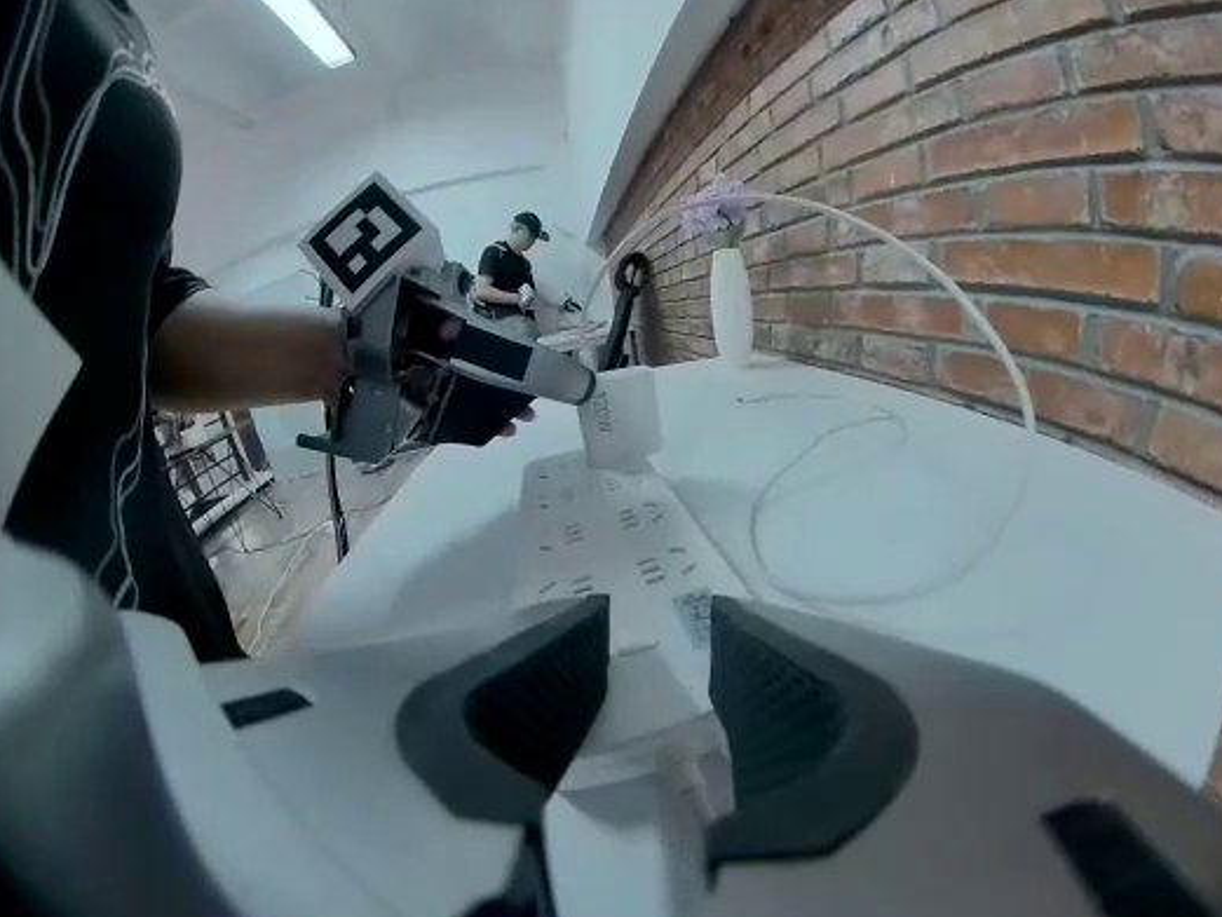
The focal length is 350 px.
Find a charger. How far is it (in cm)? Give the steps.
Position in the image: (625, 418)
Edge pixels: (580, 427), (656, 417)
Size in pixels = √((656 − 580)² + (427 − 417)²) = 77 px
True size ≈ 5.4 cm
Depth = focal length × true size / size in pixels = 350 × 5.4 / 77 = 24.5 cm
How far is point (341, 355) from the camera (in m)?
0.167
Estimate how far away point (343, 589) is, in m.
0.177
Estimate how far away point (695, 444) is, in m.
0.342
